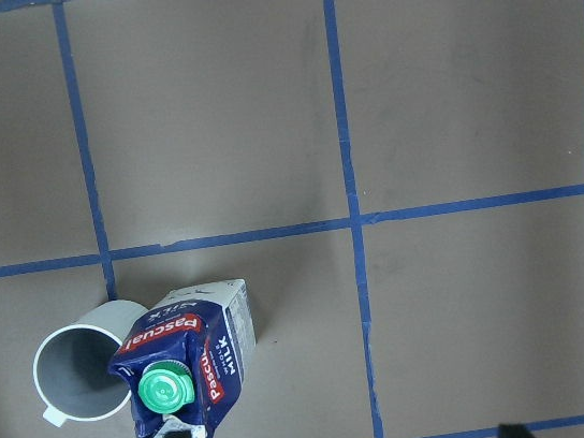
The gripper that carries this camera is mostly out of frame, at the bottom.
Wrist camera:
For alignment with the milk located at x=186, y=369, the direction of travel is left.
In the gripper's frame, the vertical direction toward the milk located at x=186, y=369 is down.
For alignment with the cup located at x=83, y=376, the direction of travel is left.
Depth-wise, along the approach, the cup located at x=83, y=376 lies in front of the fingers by 29.5 centimetres.
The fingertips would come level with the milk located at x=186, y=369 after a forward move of 15.2 centimetres.
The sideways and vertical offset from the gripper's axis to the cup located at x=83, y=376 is 21.9 centimetres to the left and 8.6 centimetres down.
